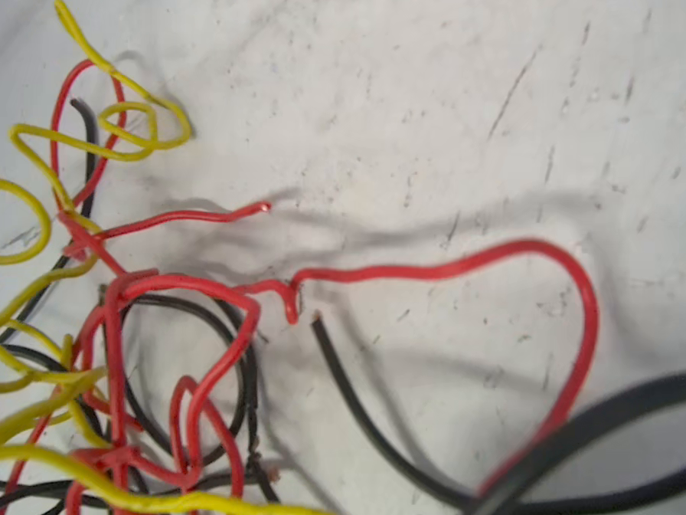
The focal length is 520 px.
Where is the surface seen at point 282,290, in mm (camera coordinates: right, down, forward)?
(-16, 9, 148)

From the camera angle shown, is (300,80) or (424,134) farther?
(300,80)

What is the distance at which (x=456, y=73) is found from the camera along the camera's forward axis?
126 mm

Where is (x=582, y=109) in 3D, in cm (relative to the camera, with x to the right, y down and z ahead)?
(5.2, -3.0, 10.5)

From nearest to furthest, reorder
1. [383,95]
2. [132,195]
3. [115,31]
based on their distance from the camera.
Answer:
[383,95] < [132,195] < [115,31]

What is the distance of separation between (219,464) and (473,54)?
12.8 centimetres

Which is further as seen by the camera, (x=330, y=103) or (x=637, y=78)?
(x=330, y=103)

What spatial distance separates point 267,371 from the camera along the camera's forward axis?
15.1 cm

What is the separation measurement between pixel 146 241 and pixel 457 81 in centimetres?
12.8

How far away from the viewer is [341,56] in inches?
5.97

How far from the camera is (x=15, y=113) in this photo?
29.4 centimetres

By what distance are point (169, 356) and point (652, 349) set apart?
146 millimetres

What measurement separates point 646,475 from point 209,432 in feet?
0.39

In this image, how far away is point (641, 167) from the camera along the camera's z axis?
9.6 cm

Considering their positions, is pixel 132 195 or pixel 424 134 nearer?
pixel 424 134

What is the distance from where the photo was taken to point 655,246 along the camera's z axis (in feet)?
0.30

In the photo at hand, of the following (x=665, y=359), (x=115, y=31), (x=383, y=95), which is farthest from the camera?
(x=115, y=31)

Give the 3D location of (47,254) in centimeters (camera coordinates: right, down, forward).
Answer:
(-12.9, -0.1, 24.5)

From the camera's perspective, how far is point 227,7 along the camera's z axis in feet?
0.63

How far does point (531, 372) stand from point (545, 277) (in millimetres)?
19

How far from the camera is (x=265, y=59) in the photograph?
173 millimetres

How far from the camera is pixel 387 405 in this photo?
0.410 feet

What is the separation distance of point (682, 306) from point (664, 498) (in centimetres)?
3.2
